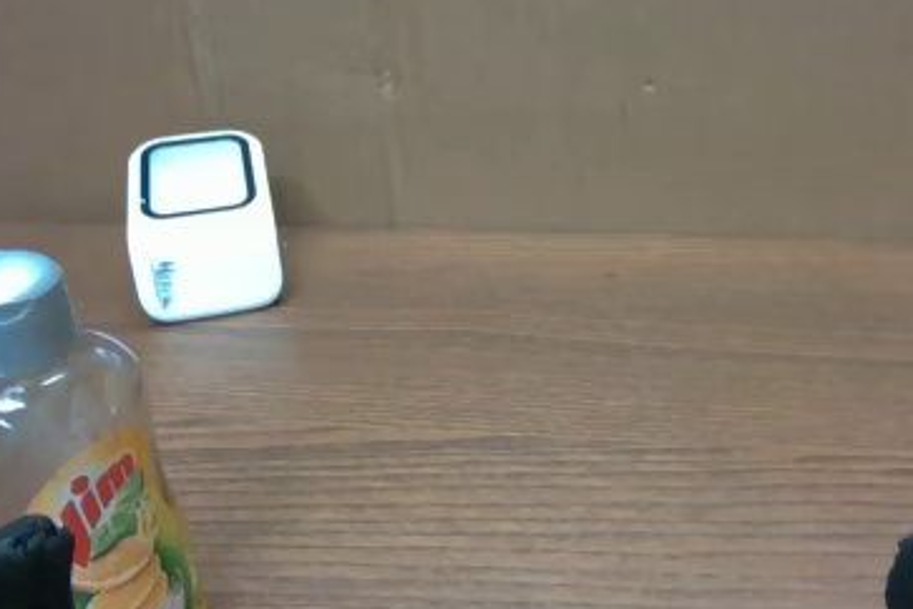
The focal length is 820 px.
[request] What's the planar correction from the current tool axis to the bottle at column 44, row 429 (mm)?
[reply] 129mm to the left, then 65mm down.
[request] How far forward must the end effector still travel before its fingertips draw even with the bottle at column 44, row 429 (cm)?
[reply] 11.4cm.
